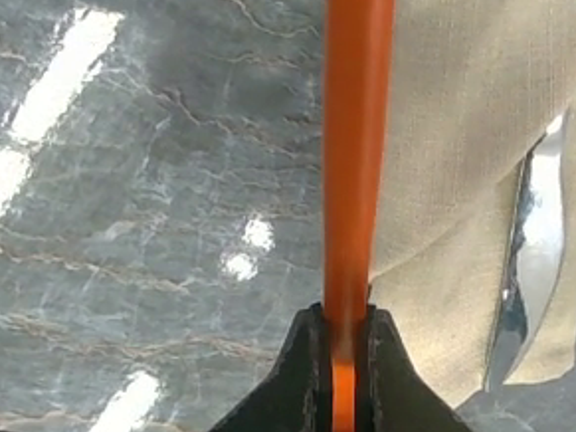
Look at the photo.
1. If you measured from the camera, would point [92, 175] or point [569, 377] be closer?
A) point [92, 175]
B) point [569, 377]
A) point [92, 175]
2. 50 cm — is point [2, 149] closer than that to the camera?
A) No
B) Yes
B) Yes
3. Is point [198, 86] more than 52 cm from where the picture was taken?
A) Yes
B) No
B) No
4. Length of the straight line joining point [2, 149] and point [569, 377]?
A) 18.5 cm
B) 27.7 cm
B) 27.7 cm
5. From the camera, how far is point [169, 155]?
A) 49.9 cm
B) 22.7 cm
B) 22.7 cm
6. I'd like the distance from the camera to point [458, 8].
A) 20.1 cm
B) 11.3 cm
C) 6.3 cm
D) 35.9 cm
A) 20.1 cm
